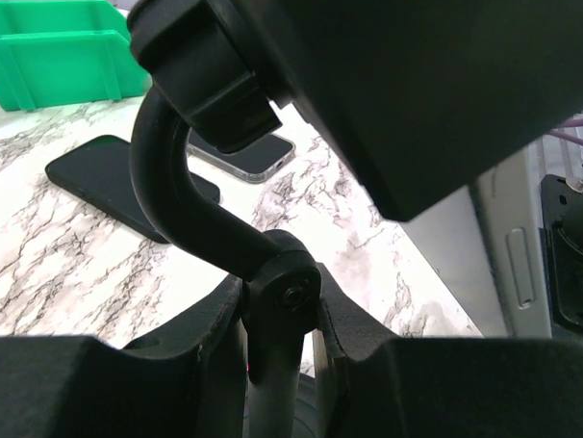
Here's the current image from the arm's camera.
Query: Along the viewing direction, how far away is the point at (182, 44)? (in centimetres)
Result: 6 cm
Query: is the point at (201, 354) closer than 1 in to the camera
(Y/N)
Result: N
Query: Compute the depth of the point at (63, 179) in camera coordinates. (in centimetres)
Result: 33 cm
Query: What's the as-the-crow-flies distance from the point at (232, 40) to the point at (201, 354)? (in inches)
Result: 2 in
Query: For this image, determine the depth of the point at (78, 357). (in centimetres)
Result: 4 cm
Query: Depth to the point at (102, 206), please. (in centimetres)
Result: 32 cm
